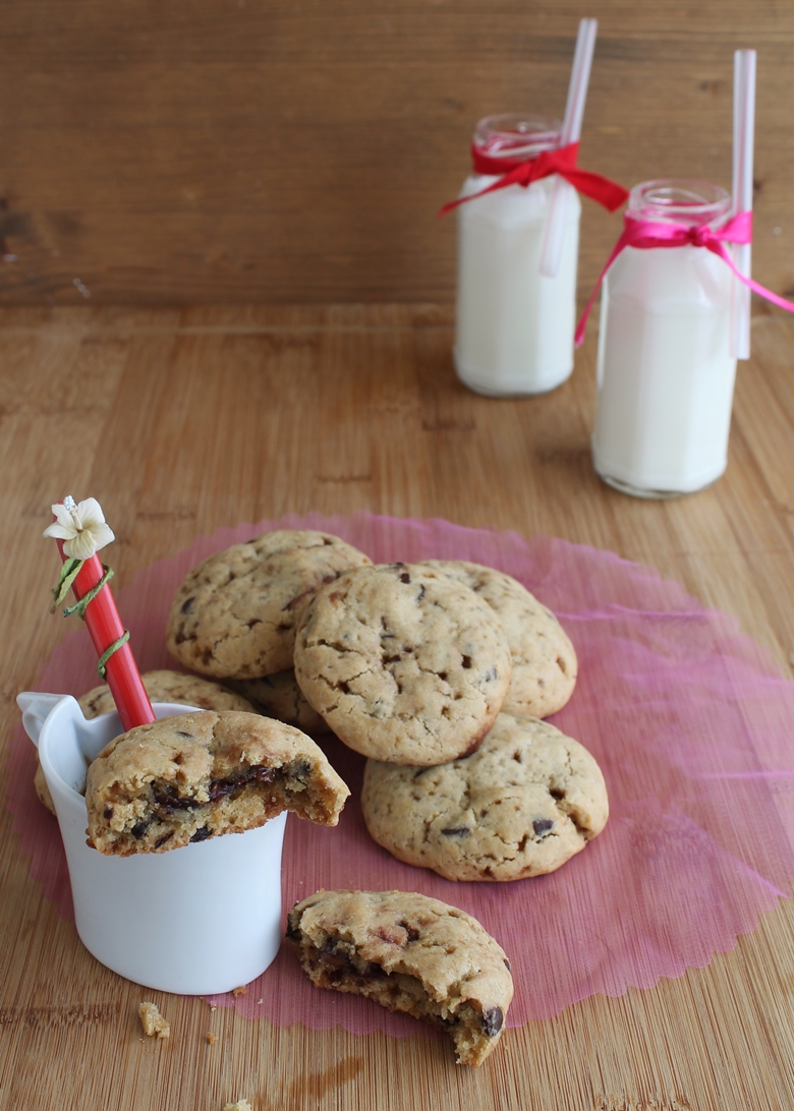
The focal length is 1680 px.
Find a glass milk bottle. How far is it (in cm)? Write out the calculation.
Location: (666, 352)
Edges: (655, 496), (677, 181)
Apparent span = √((677 - 655)² + (496 - 181)²) = 316 px
Actual span ≈ 13.6 cm
Distance from the camera = focal length × actual span / apparent span = 1680 × 13.6 / 316 = 72.3 cm
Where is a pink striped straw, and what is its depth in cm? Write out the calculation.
Location: (742, 192)
Edges: (740, 357), (744, 50)
Apparent span = √((744 - 740)² + (357 - 50)²) = 307 px
Actual span ≈ 12.5 cm
Distance from the camera = focal length × actual span / apparent span = 1680 × 12.5 / 307 = 68.4 cm
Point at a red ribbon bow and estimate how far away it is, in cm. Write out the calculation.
Location: (543, 169)
Edges: (473, 169), (627, 193)
Apparent span = √((627 - 473)² + (193 - 169)²) = 156 px
Actual span ≈ 7.0 cm
Distance from the camera = focal length × actual span / apparent span = 1680 × 7.0 / 156 = 75.4 cm
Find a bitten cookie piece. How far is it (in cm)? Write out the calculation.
Location: (204, 781)
Edges: (86, 797), (328, 765)
Apparent span = √((328 - 86)² + (797 - 765)²) = 244 px
Actual span ≈ 7.4 cm
Distance from the camera = focal length × actual span / apparent span = 1680 × 7.4 / 244 = 51.0 cm
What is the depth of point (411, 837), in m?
0.58
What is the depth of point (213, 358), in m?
0.86
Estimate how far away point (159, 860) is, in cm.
51.4
